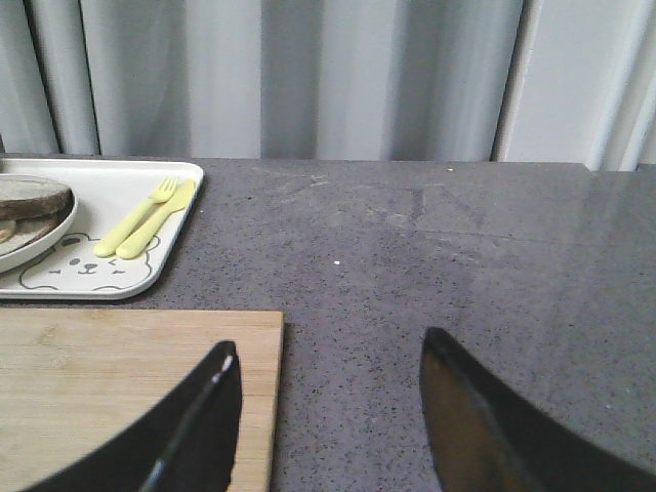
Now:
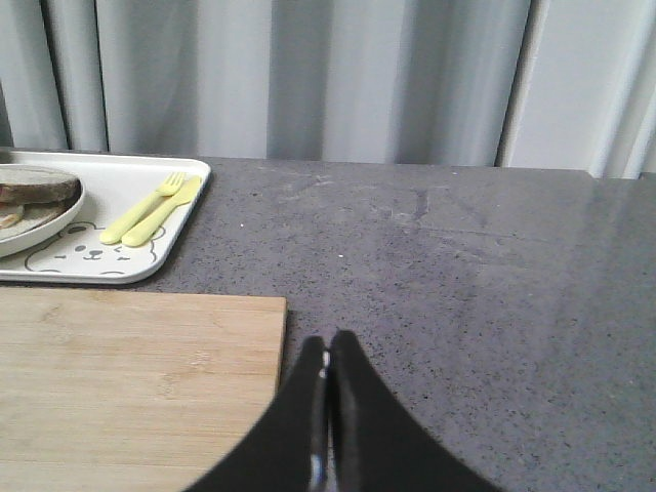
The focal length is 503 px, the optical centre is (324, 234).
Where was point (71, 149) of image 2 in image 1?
[62, 153]
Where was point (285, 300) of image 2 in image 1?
[282, 314]
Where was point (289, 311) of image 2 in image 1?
[286, 323]
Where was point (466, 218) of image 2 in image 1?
[463, 218]
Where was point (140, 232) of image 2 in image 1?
[135, 242]
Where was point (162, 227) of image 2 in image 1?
[156, 236]
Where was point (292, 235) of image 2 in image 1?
[288, 241]
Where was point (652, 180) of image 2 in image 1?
[649, 172]
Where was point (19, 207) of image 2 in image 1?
[12, 222]
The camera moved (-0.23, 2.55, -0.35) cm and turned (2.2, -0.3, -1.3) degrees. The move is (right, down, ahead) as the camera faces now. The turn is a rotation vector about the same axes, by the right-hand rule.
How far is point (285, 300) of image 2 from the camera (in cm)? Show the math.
In image 1: (282, 314)
Lens distortion: small
Without the rotation = (282, 314) rotated by (-2.2, 0.3, 1.3) degrees = (282, 333)
Shift in y = 333 − 300 = 33 px
Pixels from centre = 333 − 234 = 99 px
Depth = (focal length × move down − pixels from centre × move ahead) ÷ shift = (503 × 2.55 − 99 × (-0.35)) ÷ 33 = (1282.65 − (-34.65)) ÷ 33 = 1317.3 ÷ 33 = 39.9 cm
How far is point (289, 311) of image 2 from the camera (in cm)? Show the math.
In image 1: (286, 323)
Lens distortion: small
Without the rotation = (286, 323) rotated by (-2.2, 0.3, 1.3) degrees = (286, 342)
Shift in y = 342 − 311 = 31 px
Pixels from centre = 342 − 234 = 108 px
Depth = (focal length × move down − pixels from centre × move ahead) ÷ shift = (503 × 2.55 − 108 × (-0.35)) ÷ 31 = (1282.65 − (-37.8)) ÷ 31 = 1320.45 ÷ 31 = 42.6 cm
